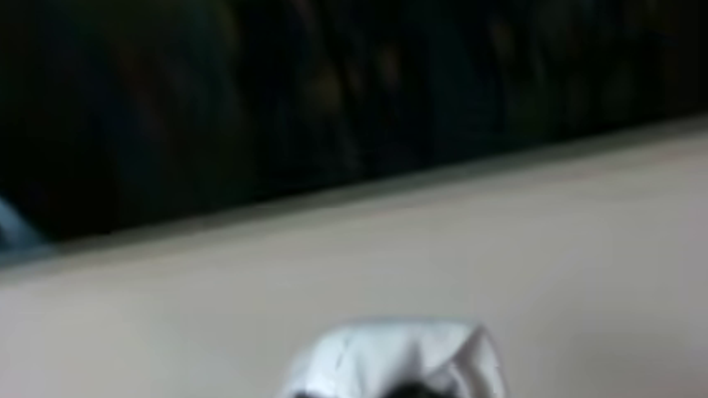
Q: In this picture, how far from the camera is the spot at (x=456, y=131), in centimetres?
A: 58.7 cm
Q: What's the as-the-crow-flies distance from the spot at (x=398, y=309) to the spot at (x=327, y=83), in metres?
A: 0.294 m
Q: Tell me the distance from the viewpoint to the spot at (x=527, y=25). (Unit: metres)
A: 0.529 m
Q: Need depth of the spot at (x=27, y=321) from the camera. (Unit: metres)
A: 0.786 m
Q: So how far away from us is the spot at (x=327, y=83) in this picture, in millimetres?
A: 585 mm
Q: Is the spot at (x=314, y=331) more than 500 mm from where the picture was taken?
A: yes
